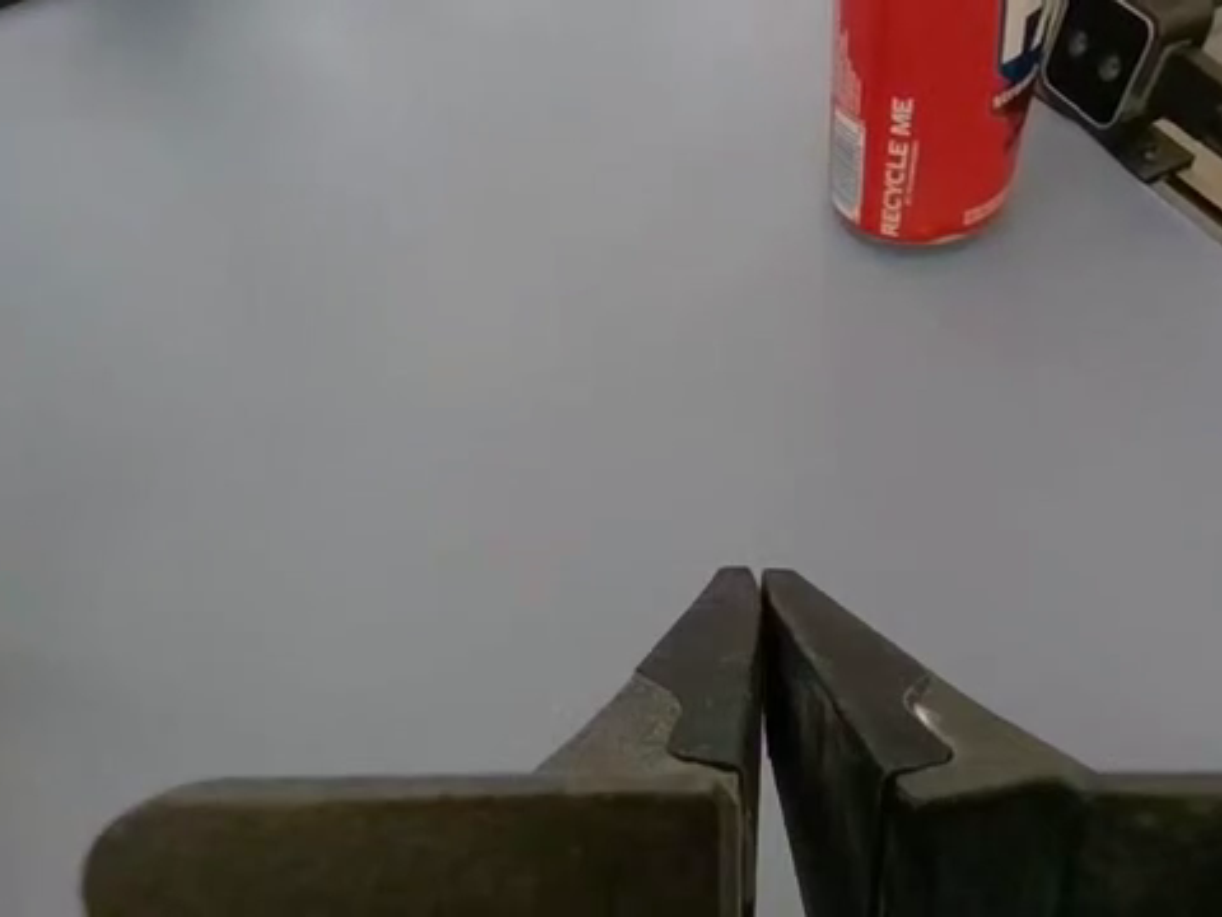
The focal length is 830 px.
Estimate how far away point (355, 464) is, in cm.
27.6
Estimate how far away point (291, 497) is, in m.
0.27
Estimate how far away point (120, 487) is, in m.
0.28
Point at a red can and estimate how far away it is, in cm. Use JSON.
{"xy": [935, 54], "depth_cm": 23.7}
